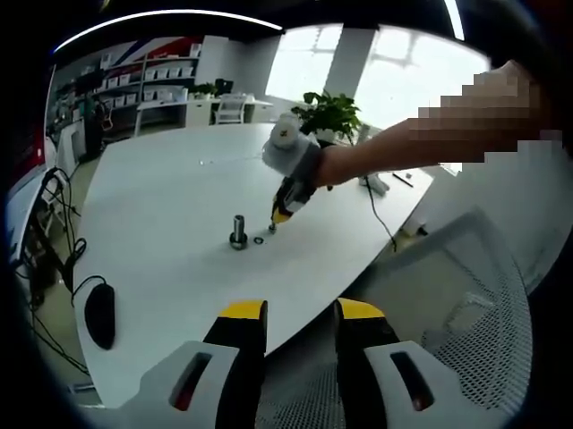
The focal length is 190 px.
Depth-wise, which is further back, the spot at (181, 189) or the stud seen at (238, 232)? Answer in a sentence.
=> In this photo, of the spot at (181, 189) and the stud seen at (238, 232), the more distant one is the spot at (181, 189).
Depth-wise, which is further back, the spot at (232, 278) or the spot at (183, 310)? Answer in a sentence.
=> In this photo, of the spot at (232, 278) and the spot at (183, 310), the more distant one is the spot at (232, 278).
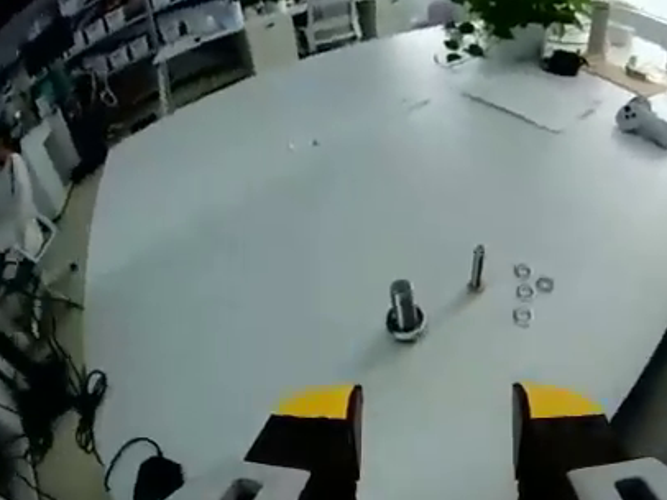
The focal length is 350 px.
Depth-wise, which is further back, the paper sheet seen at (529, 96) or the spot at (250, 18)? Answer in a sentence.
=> In this photo, of the paper sheet seen at (529, 96) and the spot at (250, 18), the more distant one is the spot at (250, 18).
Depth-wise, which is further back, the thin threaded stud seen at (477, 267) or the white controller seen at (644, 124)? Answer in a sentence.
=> In this photo, of the thin threaded stud seen at (477, 267) and the white controller seen at (644, 124), the more distant one is the white controller.
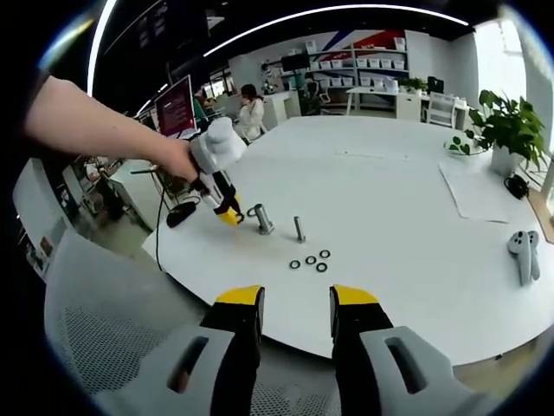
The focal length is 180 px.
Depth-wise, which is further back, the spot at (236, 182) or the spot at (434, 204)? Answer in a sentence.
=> In this photo, of the spot at (236, 182) and the spot at (434, 204), the more distant one is the spot at (236, 182).
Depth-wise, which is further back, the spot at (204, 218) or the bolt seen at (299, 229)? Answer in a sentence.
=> In this photo, of the spot at (204, 218) and the bolt seen at (299, 229), the more distant one is the spot at (204, 218).
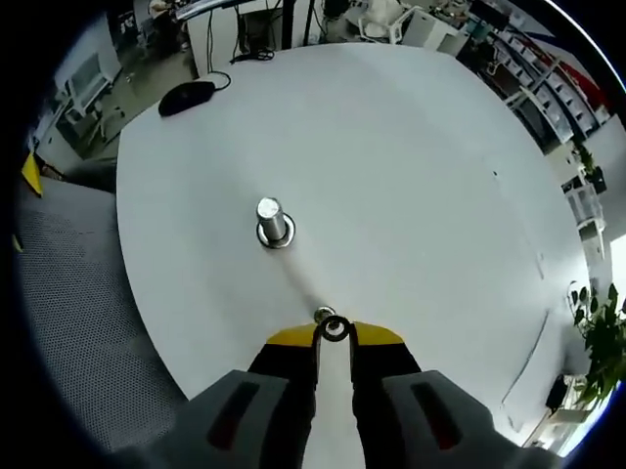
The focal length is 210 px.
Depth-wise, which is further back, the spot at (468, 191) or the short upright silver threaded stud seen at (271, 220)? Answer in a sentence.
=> In this photo, of the spot at (468, 191) and the short upright silver threaded stud seen at (271, 220), the more distant one is the spot at (468, 191).
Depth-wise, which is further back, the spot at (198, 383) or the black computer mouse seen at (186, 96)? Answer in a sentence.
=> In this photo, of the spot at (198, 383) and the black computer mouse seen at (186, 96), the more distant one is the black computer mouse seen at (186, 96).
